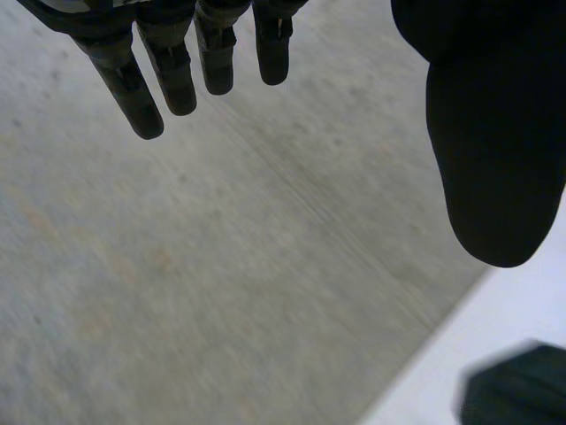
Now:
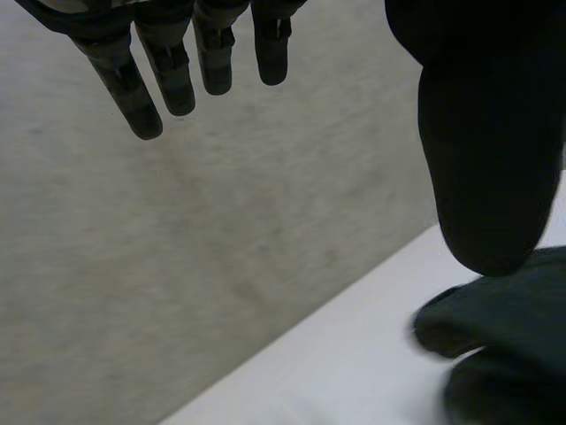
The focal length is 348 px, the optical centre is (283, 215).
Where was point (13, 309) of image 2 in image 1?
[218, 348]
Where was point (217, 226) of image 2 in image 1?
[369, 225]
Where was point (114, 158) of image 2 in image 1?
[257, 188]
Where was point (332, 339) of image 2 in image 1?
[550, 313]
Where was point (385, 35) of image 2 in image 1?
out of view
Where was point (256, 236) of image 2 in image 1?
[411, 224]
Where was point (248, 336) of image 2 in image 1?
[436, 328]
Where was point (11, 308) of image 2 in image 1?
[217, 347]
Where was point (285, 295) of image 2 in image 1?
[460, 277]
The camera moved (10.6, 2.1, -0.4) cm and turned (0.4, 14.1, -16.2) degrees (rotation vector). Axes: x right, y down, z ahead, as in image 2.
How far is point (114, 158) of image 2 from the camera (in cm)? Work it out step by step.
In image 1: (257, 188)
Lens distortion: small
With the camera's turn undone = (257, 188) rotated by (-0.4, -14.1, 16.2) degrees = (178, 170)
Parallax in x = 178 - 114 = 64 px
Pixels from centre = 178 - 283 = -105 px
Depth = (focal length * move right - pixels from centre * move ahead) / parallax = (348 * 10.6 - (-105) * (-0.4)) / 64 = (3688.8 - 42) / 64 = 3646.8 / 64 = 57.0 cm
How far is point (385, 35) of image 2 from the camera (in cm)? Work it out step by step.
In image 1: out of view, so can't triangulate
Depth: about 81.2 cm
